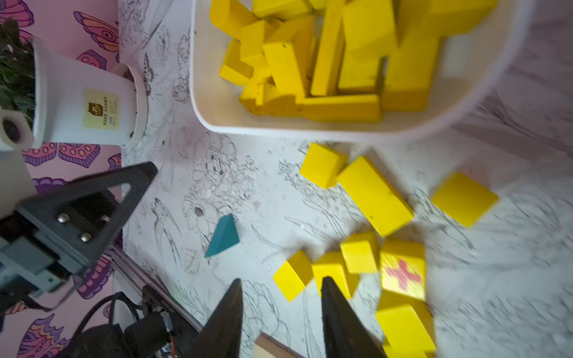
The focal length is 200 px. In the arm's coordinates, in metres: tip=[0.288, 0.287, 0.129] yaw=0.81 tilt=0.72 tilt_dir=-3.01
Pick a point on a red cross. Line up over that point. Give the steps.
Red cross: at (402, 269)
Going straight down, the gripper lands at: (353, 228)
Gap right in the picture ≈ 0.043 m
Gap up in the picture ≈ -0.016 m
Picture right, in the arm's axes = (cos(yaw), sin(yaw)) = (cos(0.81), sin(0.81)) = (0.689, 0.724)
Picture up, in the arm's axes = (-sin(yaw), cos(yaw)) = (-0.724, 0.689)
Move = gap right * picture right + gap up * picture up = 0.043 * (0.689, 0.724) + (-0.016) * (-0.724, 0.689) = (0.041, 0.020) m
Target = tip + move = (0.288, 0.287) + (0.041, 0.020) = (0.329, 0.307) m
Distance to move = sqrt(0.041^2 + 0.020^2) = 0.046 m
Lined up before the move (within 0.02 m)? 0.046 >= 0.02, so no
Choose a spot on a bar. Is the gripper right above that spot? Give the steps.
Bar: at (375, 195)
Going straight down, the gripper lands at: (353, 228)
Gap right in the picture ≈ 0.022 m
Gap up in the picture ≈ 0.032 m
Picture right, in the arm's axes = (cos(yaw), sin(yaw)) = (cos(0.81), sin(0.81)) = (0.689, 0.724)
Picture up, in the arm's axes = (-sin(yaw), cos(yaw)) = (-0.724, 0.689)
Move = gap right * picture right + gap up * picture up = 0.022 * (0.689, 0.724) + 0.032 * (-0.724, 0.689) = (-0.008, 0.038) m
Target = tip + move = (0.288, 0.287) + (-0.008, 0.038) = (0.280, 0.325) m
Distance to move = sqrt((-0.008)^2 + 0.038^2) = 0.039 m
Lined up (within 0.02 m)? 0.039 >= 0.02, so no
